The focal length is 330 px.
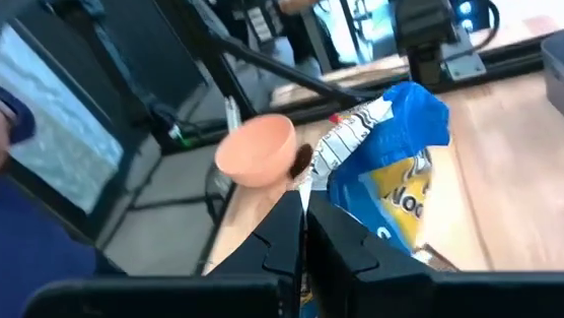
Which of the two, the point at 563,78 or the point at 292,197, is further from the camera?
the point at 563,78

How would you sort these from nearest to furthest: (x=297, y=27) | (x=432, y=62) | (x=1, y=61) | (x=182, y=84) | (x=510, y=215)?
(x=510, y=215)
(x=432, y=62)
(x=297, y=27)
(x=1, y=61)
(x=182, y=84)

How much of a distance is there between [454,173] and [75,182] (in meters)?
2.368

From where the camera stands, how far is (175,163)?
2664 mm

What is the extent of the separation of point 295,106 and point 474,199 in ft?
1.339

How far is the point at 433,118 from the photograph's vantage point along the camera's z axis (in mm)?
130

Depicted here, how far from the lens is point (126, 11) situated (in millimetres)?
2865

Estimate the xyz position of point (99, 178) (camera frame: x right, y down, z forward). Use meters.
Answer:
(-1.344, 0.142, 2.403)

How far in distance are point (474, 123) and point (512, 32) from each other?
0.861 feet

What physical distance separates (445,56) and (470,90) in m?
0.079

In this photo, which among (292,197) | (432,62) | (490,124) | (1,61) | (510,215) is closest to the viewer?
(292,197)

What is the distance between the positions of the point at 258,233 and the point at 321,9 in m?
1.695

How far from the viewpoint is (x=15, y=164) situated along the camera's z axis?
183.9 centimetres

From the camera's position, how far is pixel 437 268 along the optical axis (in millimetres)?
342

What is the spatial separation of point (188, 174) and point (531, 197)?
7.529 ft

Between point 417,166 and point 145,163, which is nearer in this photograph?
point 417,166

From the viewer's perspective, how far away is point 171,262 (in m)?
1.808

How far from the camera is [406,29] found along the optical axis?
50.4 centimetres

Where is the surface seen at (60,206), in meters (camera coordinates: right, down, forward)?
(-1.379, 0.297, 2.018)

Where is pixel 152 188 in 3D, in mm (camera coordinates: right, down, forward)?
(-994, 225, 2520)

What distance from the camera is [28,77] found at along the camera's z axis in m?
2.141

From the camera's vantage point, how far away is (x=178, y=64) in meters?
3.334

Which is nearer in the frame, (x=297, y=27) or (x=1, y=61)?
(x=297, y=27)
